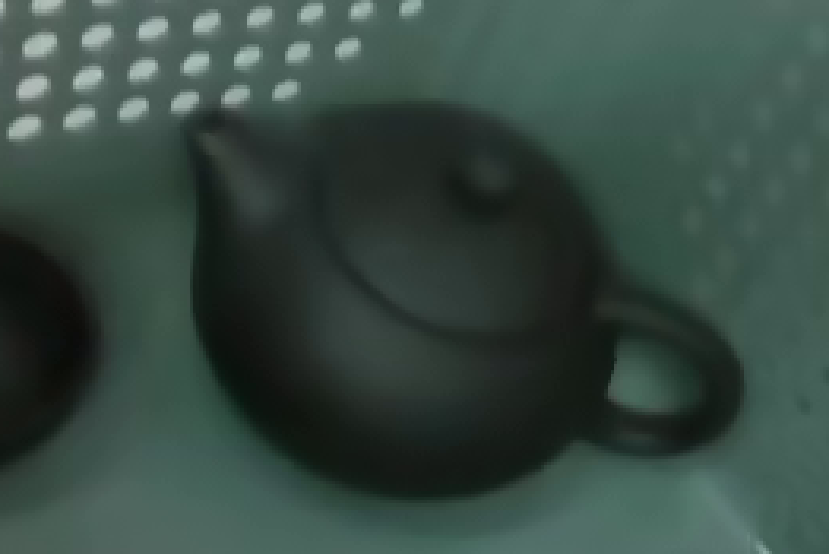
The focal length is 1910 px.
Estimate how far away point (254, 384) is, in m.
0.331
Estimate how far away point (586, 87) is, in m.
0.370
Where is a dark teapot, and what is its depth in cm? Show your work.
Pixel: (422, 302)
Opposite edges: (194, 309), (646, 291)
Size in the image = √((646 − 194)² + (309 − 291)²) = 452 px
Real size ≈ 8.4 cm
Depth = focal length × real size ÷ size in the image = 1910 × 8.4 ÷ 452 = 35.5 cm
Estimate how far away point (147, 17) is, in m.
0.324
